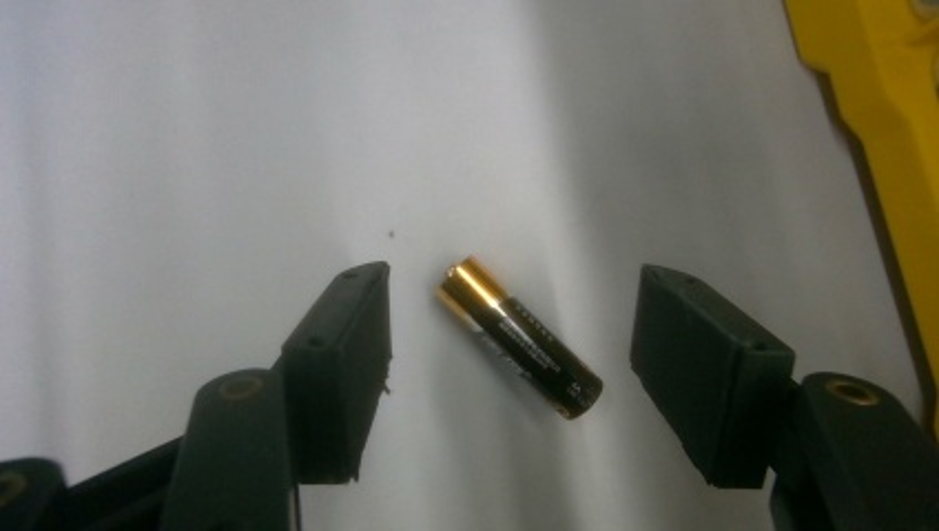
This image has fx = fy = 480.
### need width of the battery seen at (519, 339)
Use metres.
0.014 metres

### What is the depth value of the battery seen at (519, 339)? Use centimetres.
12.2 centimetres

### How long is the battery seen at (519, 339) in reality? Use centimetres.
4.9 centimetres

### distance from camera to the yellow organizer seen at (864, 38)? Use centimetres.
13.7 centimetres

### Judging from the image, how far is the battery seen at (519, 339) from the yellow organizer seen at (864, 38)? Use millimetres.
131 millimetres

